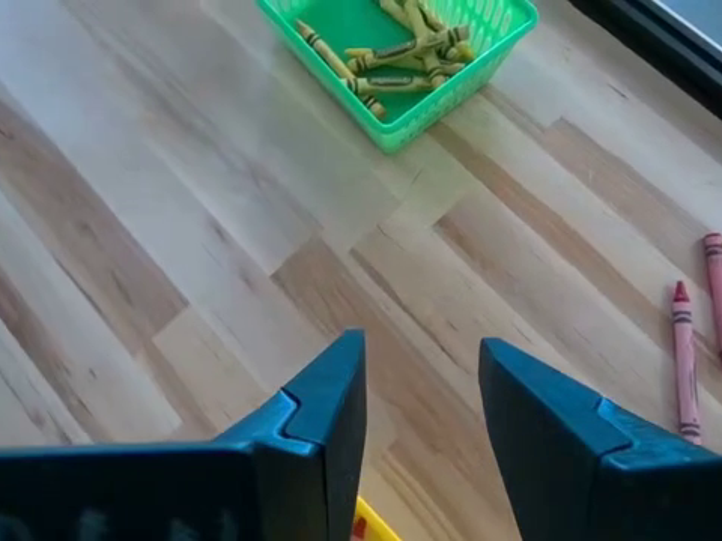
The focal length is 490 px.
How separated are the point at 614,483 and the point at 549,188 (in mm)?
265

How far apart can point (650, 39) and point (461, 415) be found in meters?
0.27

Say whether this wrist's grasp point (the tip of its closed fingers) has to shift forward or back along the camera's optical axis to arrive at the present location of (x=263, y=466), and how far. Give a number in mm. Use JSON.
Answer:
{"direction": "back", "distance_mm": 68}

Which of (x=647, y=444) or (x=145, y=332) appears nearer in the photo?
(x=647, y=444)

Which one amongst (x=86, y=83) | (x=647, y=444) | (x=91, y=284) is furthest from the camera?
(x=86, y=83)

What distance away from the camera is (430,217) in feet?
0.97

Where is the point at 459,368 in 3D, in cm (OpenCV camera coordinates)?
(5.6, 5.5, 27.1)

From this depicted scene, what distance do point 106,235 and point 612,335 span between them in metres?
0.31

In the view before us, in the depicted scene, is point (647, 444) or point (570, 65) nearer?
point (647, 444)

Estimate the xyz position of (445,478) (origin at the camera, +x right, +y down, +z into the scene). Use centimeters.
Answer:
(4.6, 11.1, 25.8)

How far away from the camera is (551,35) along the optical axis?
319 millimetres

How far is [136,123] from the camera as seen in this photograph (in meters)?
0.33

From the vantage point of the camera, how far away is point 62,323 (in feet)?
0.97

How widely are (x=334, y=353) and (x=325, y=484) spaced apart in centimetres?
3.2

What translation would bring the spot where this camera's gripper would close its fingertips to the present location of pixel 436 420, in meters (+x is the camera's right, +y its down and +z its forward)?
(0.025, 0.063, 0.157)

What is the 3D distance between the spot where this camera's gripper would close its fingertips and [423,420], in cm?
17.1

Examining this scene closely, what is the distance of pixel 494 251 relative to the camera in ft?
0.94

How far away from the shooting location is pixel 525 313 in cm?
27.6

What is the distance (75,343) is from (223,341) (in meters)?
0.09

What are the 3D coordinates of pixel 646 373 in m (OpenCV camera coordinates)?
(0.159, 0.058, 0.262)

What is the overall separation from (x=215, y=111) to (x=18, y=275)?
0.16 meters

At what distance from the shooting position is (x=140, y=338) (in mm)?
290

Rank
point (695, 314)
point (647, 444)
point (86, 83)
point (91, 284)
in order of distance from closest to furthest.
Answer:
point (647, 444), point (695, 314), point (91, 284), point (86, 83)

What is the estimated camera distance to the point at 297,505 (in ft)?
0.17

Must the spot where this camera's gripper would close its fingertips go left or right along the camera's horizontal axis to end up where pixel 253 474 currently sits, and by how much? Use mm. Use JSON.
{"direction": "left", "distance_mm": 25}

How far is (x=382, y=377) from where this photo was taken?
0.27 meters

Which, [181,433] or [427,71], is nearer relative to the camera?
[181,433]
